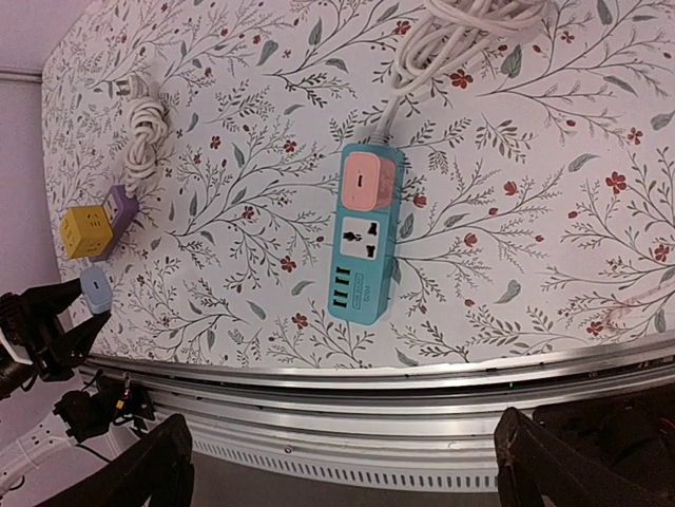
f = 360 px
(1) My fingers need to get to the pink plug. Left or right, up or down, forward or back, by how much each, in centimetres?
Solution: 2.2 to the right, 3.2 up and 19.0 forward
